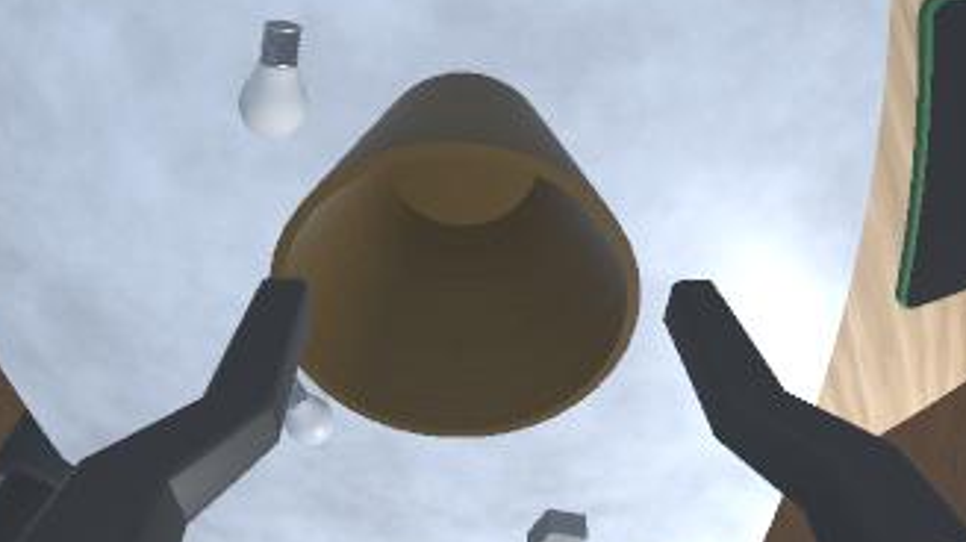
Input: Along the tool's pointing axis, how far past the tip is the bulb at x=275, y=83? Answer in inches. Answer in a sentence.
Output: Counting only the direction the gripper points, the bulb at x=275, y=83 is ahead of the jaw tips by 3.4 in.
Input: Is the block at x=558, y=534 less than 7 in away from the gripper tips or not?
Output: No
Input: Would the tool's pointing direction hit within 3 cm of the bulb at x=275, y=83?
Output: No
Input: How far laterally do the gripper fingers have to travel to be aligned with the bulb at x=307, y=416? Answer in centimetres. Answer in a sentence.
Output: With respect to the gripper tips, the lateral displacement of the bulb at x=307, y=416 is 6.5 cm left.
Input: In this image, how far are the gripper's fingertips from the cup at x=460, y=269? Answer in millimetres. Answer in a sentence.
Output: The straight-line distance between the gripper tips and the cup at x=460, y=269 is 89 mm.
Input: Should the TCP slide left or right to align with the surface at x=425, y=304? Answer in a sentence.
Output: The lateral correction needed for the surface at x=425, y=304 is to the left.
